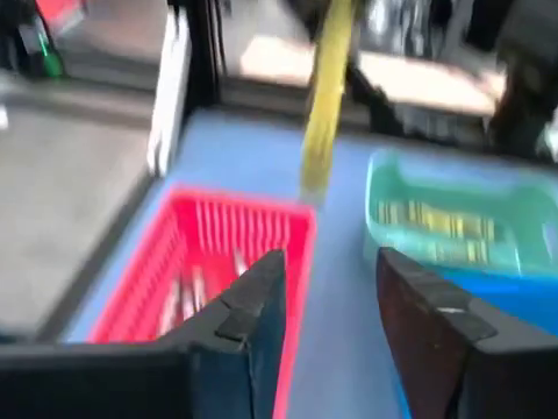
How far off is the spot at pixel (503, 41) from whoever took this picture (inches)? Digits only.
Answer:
13.9
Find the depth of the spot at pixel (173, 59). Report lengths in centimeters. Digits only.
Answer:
37.8
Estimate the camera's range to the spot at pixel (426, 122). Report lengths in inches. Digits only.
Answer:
16.1
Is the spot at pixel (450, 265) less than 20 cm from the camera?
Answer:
no
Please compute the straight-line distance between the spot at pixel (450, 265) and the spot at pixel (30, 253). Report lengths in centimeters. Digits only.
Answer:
136.4
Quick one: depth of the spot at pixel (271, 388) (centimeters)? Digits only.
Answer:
8.1
